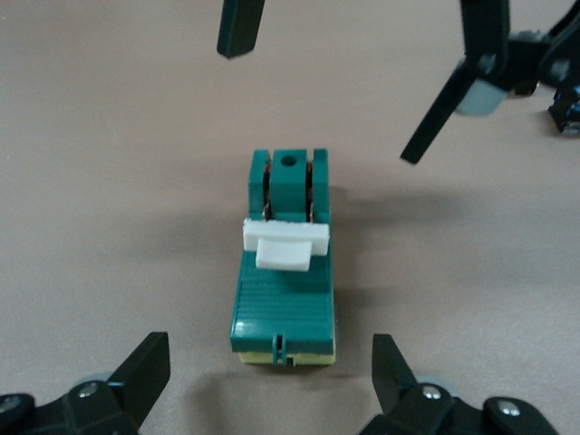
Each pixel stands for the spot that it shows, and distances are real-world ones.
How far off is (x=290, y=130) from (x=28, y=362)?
224mm

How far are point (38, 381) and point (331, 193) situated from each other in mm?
188

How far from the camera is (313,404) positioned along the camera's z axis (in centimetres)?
15.1

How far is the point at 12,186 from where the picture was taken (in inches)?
10.29

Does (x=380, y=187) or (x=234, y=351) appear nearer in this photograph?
(x=234, y=351)

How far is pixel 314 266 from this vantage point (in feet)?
0.526

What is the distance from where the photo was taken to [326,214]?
0.180 metres

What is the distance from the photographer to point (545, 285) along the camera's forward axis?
18.2 centimetres

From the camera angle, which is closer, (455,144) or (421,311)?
(421,311)

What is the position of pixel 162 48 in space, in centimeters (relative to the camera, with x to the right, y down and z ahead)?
(-15.3, -20.3, 41.0)

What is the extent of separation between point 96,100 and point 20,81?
11.4 centimetres

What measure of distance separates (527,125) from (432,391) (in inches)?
9.90

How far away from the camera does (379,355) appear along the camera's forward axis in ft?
0.450

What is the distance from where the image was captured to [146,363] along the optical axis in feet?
0.420

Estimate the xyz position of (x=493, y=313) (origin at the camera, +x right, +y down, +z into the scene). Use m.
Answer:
(0.100, 0.046, 0.174)

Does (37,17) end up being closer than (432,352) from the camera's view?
No

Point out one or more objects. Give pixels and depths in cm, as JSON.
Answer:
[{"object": "switch", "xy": [284, 277], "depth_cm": 15.8}]

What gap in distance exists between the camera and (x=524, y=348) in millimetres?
161
